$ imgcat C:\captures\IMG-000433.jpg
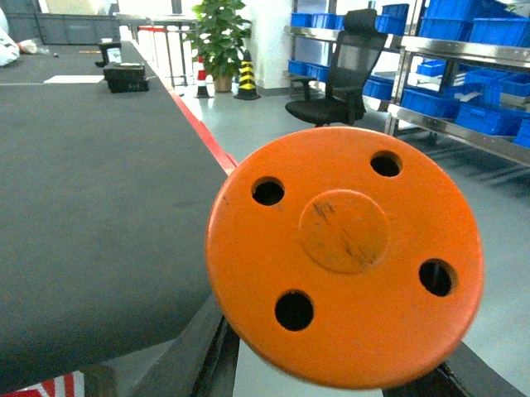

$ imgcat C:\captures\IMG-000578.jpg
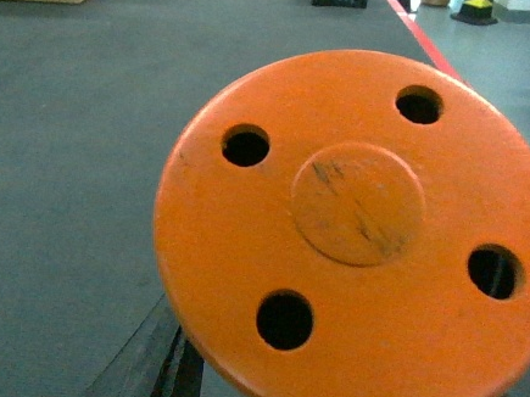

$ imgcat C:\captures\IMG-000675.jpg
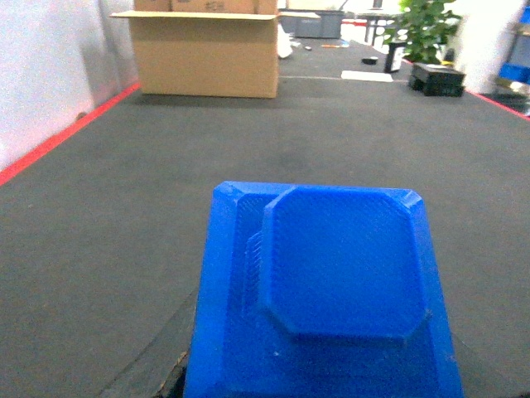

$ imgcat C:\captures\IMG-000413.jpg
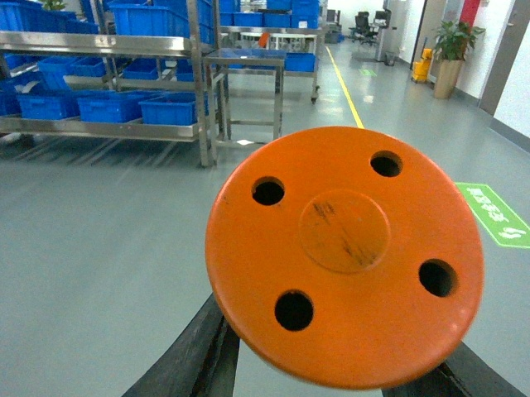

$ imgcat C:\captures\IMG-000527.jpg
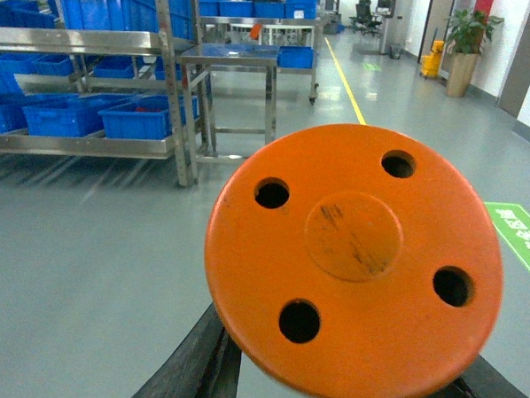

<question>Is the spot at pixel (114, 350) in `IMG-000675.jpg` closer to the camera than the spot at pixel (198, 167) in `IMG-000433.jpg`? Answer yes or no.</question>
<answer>yes</answer>
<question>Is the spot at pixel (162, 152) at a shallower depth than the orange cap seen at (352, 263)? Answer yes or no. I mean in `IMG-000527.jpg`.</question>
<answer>no</answer>
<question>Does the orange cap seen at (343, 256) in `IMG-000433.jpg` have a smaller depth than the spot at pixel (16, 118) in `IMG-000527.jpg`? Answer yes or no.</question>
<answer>yes</answer>
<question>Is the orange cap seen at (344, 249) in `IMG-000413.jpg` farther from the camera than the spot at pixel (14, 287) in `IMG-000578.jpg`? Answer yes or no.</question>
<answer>no</answer>
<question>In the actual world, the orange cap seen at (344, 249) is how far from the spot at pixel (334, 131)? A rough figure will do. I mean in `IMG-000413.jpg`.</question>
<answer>3cm</answer>
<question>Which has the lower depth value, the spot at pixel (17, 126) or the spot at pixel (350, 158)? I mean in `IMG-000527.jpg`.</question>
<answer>the spot at pixel (350, 158)</answer>
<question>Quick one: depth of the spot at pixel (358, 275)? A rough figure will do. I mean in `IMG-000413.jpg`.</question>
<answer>8cm</answer>
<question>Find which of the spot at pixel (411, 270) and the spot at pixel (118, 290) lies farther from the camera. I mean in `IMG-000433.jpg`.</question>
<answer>the spot at pixel (118, 290)</answer>
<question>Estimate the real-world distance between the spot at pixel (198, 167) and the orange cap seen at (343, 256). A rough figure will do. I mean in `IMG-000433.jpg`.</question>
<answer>66cm</answer>
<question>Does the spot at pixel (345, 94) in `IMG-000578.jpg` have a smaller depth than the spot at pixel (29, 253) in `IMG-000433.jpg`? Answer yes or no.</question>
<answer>yes</answer>
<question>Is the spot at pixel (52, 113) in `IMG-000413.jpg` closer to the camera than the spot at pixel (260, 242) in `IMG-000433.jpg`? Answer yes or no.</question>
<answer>no</answer>
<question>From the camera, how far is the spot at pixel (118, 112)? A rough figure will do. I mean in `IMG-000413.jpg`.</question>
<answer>228cm</answer>
